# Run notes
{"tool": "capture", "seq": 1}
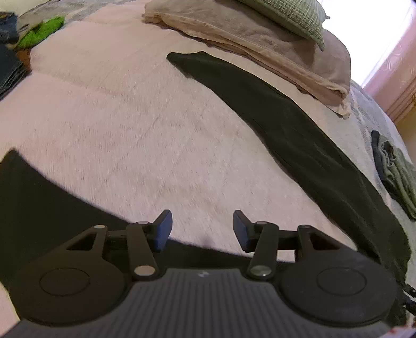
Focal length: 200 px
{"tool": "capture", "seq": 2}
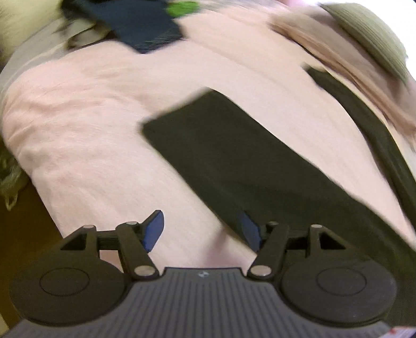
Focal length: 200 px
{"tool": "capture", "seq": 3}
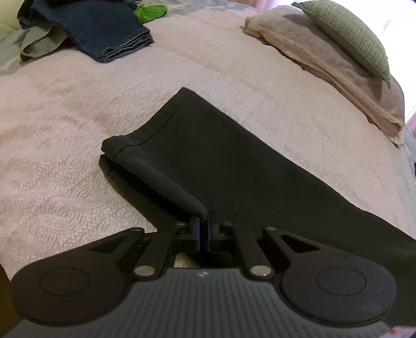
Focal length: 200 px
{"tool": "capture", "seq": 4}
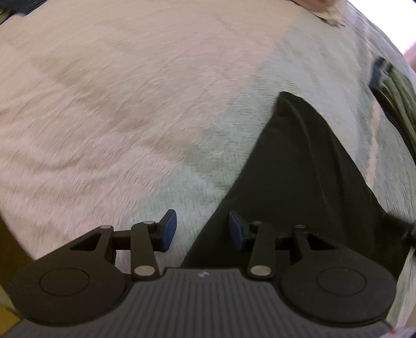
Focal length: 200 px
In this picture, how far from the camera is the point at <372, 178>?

28.7 centimeters

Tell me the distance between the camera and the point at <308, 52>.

34.9 centimeters

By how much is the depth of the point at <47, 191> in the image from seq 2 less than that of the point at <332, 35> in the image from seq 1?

34.4 centimeters

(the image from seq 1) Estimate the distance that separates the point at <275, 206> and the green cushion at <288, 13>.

52.8 centimeters

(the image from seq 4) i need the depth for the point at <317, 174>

20.6 centimeters

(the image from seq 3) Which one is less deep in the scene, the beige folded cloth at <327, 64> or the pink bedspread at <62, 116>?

the pink bedspread

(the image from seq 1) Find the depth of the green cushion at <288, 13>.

39.8 centimeters

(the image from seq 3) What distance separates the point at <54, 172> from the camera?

14.8 centimeters

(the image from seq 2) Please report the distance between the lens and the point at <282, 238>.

8.4 centimeters

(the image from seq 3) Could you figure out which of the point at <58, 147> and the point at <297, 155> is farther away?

the point at <297, 155>

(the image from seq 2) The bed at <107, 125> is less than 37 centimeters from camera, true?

yes

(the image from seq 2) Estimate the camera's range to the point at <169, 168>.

22.1 centimeters

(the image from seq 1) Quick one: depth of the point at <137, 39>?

43.4 centimeters

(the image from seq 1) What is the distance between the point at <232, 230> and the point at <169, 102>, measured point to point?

24.0 centimeters

